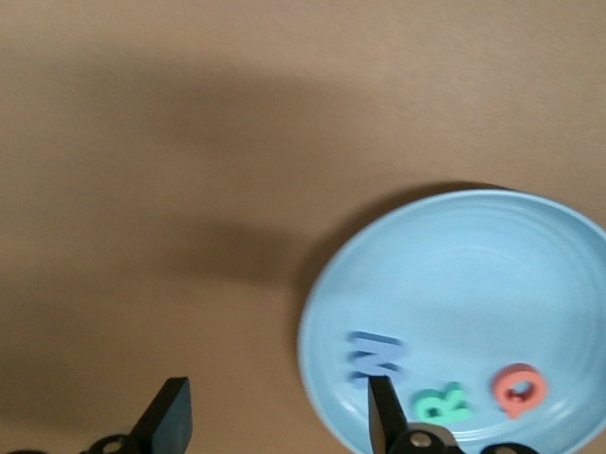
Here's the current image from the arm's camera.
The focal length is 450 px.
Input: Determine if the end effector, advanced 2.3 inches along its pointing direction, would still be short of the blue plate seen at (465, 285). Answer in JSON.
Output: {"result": true}
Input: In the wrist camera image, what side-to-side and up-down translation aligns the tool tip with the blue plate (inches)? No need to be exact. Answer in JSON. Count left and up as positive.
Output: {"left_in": -4, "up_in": 1}
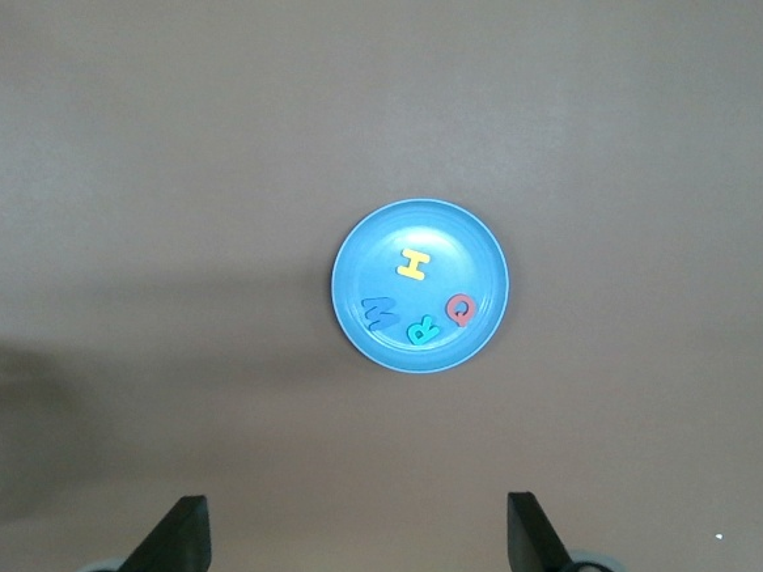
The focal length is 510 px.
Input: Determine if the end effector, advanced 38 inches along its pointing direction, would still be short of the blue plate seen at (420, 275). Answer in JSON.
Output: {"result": false}
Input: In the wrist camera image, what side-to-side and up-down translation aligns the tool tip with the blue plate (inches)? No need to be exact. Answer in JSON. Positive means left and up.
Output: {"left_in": -2, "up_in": 2}
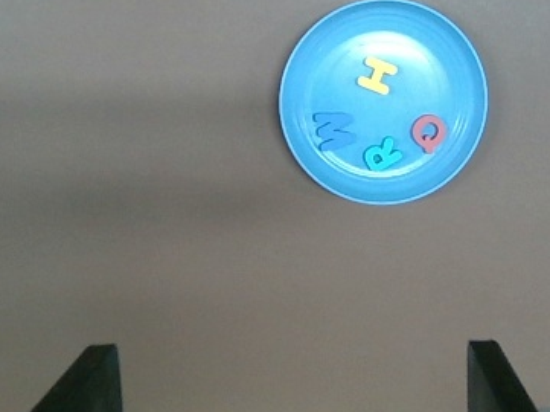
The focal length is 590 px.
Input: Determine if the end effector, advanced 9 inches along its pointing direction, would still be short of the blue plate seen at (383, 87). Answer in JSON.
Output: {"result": true}
